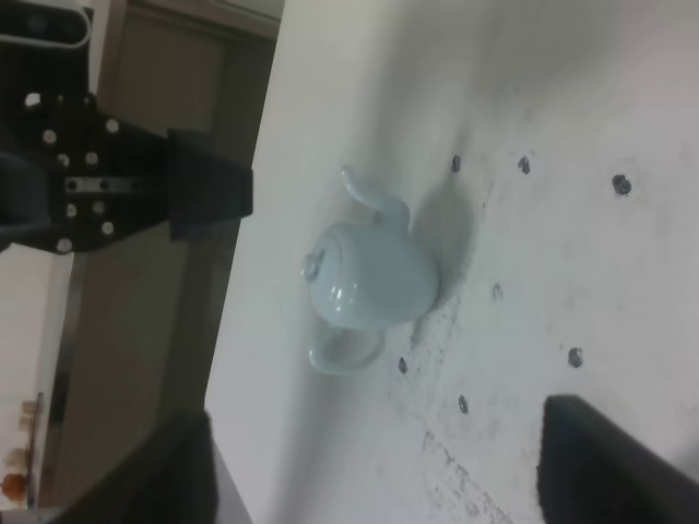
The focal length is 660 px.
nearer of point [273, 431] and point [52, 309]:
Point [273, 431].
point [404, 47] camera depth:
19.3 inches.
point [248, 425] to point [404, 47] dist:
15.8 inches.
closer to camera (point [167, 332] vs point [616, 132]):
Point [616, 132].
camera-to-point [248, 425] distance:
26.8 inches.
point [552, 45] z-depth:
13.8 inches.
